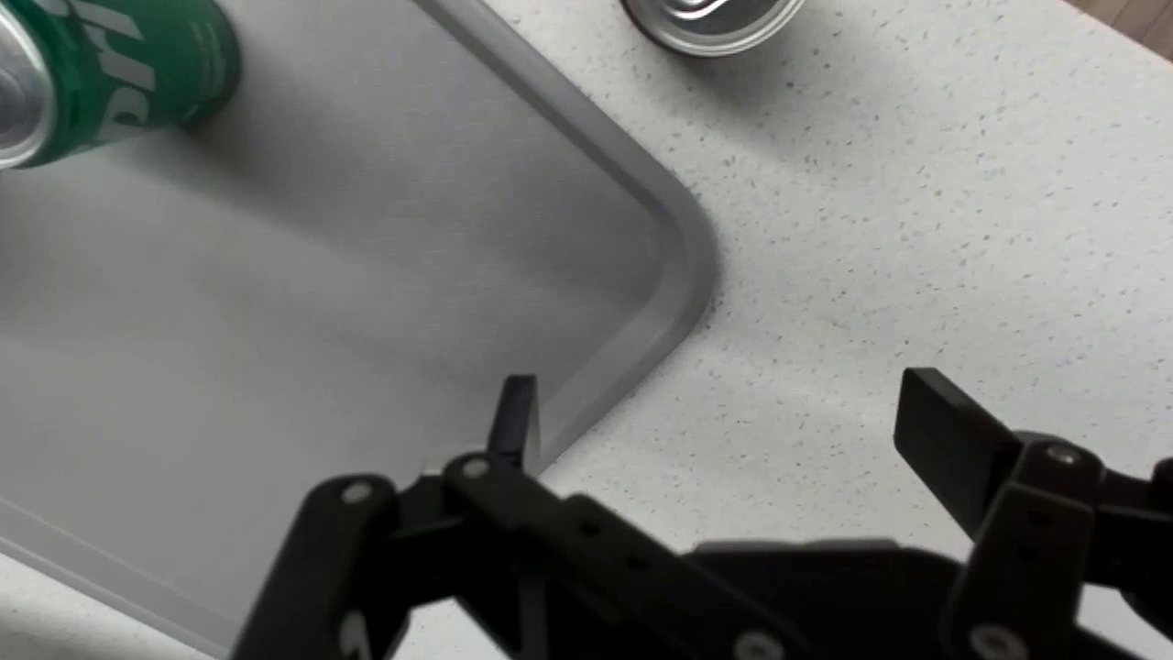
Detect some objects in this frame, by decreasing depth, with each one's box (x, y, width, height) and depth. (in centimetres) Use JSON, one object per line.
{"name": "gray tray", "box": [0, 0, 715, 655], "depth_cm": 30.9}
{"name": "green soda can", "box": [0, 0, 240, 170], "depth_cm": 19.3}

